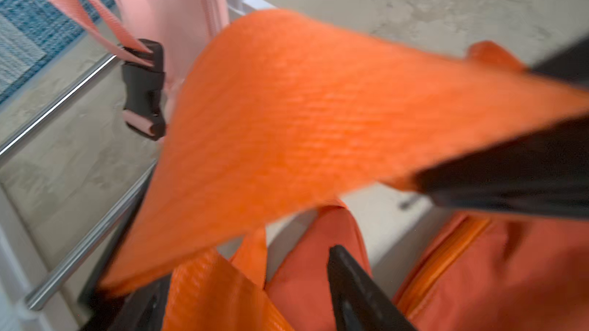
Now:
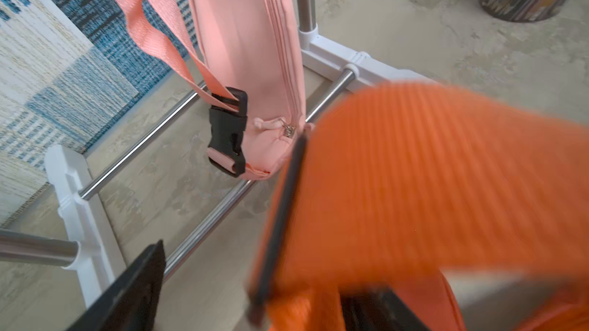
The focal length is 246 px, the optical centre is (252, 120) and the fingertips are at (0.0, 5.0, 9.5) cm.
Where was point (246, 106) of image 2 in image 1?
[162, 59]
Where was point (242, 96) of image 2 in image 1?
[156, 48]
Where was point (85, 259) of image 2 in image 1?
out of view
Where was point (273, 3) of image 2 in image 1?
out of view
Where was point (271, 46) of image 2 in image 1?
out of view
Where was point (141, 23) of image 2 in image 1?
out of view
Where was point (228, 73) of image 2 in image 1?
[151, 29]
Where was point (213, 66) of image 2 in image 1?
[131, 20]
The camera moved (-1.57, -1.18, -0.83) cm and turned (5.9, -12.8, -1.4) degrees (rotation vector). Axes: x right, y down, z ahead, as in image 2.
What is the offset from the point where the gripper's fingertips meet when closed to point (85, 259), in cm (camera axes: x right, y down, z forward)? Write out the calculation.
Match in image 1: out of view, so can't triangulate
Depth ≈ 26.1 cm
Right of the camera ≈ -17.7 cm
Down from the camera ≈ 13.9 cm
Offset = (right, down, depth) - fingertips = (-17.7, 13.9, 26.1) - (0.0, 5.0, 9.5) = (-17.7, 8.9, 16.6) cm
Between the fingers? no
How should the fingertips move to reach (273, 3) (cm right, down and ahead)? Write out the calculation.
Match in image 1: out of view, so can't triangulate
Depth ≈ 22.1 cm
Right of the camera ≈ 1.9 cm
Down from the camera ≈ -9.9 cm
Offset = (right, down, depth) - fingertips = (1.9, -9.9, 22.1) - (0.0, 5.0, 9.5) = (1.9, -14.9, 12.6) cm
Between the fingers? no
